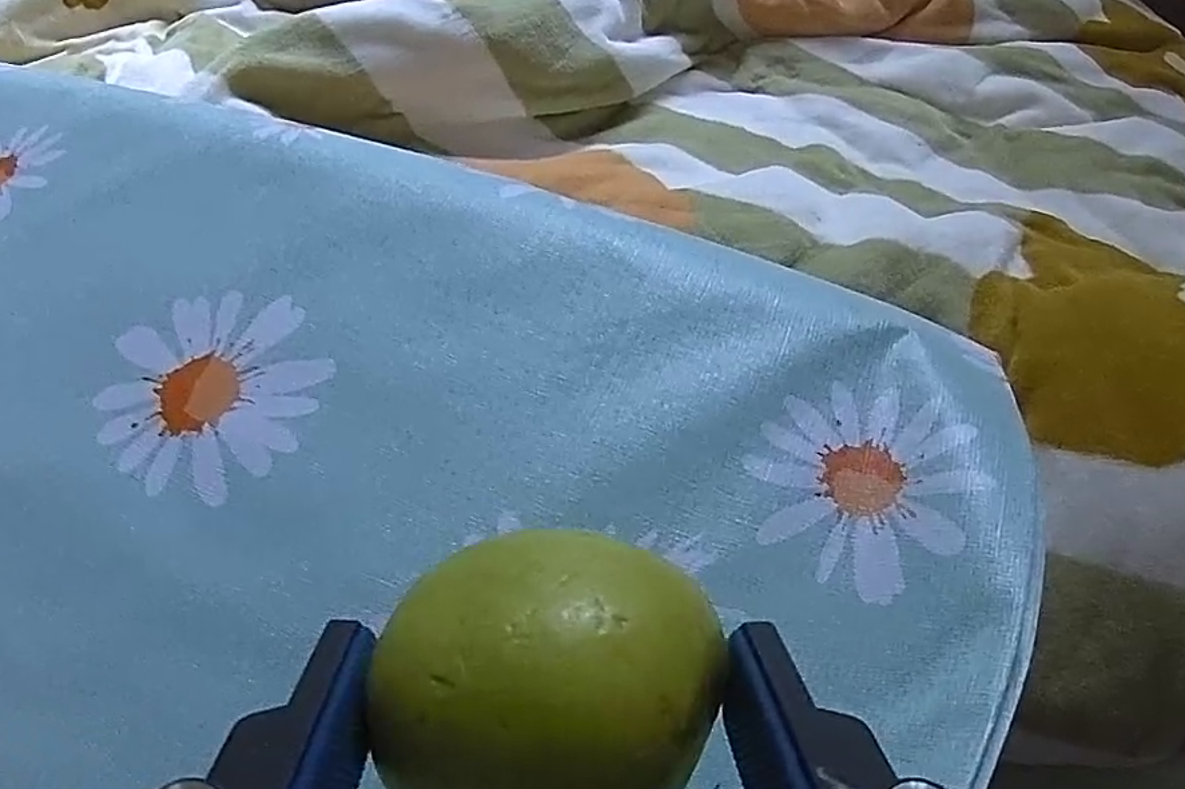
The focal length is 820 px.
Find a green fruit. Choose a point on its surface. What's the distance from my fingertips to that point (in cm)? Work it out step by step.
Where the fingertips would meet: pixel (550, 663), depth ≈ 12.9 cm
Green fruit: pixel (545, 678), depth ≈ 9.5 cm
Ahead = object depth − fingertip depth = 9.5 − 12.9 = -3.4 cm
Right of the fingertips ≈ -0.1 cm
Down from the fingertips ≈ -0.8 cm
Straight-line distance = √(ahead² + right² + down²) = √((-3.4)² + (-0.1)² + (-0.8)²) = 3.5 cm
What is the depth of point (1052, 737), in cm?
28.2
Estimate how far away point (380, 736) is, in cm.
10.4
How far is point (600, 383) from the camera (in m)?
0.185
